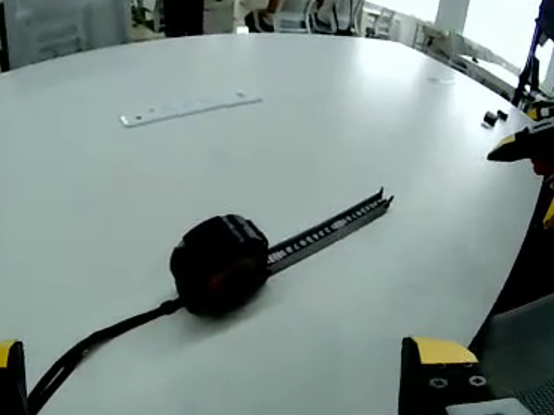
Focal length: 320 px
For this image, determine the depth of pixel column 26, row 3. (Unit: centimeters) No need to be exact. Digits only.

65

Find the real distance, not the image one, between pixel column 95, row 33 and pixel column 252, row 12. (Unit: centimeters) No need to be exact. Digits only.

268

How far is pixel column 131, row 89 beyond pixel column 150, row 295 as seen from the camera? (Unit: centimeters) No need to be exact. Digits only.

33

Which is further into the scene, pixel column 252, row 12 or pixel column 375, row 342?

pixel column 252, row 12

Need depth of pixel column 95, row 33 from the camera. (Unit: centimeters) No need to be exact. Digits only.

87

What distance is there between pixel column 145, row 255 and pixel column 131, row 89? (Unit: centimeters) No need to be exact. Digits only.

47

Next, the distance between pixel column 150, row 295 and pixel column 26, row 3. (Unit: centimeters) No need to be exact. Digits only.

112

